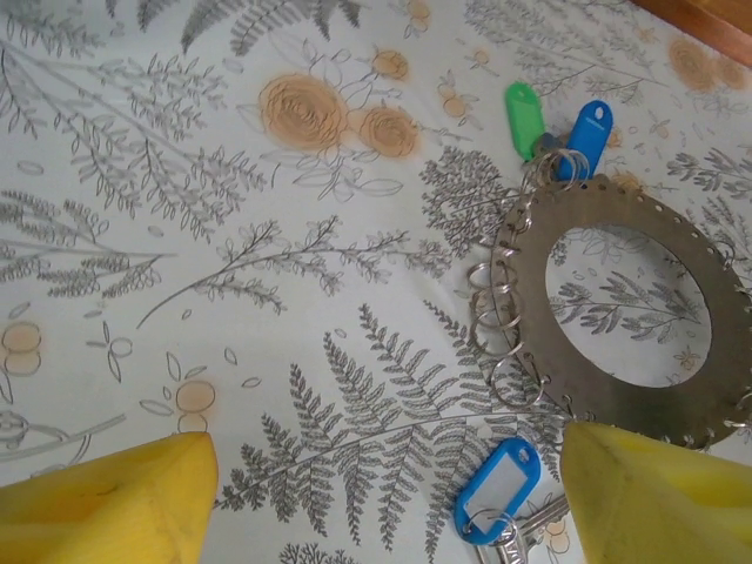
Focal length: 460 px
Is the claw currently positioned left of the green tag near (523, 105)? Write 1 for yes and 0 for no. 1
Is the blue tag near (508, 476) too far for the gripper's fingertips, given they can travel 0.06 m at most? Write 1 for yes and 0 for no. 1
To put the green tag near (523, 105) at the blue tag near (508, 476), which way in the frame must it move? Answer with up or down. down
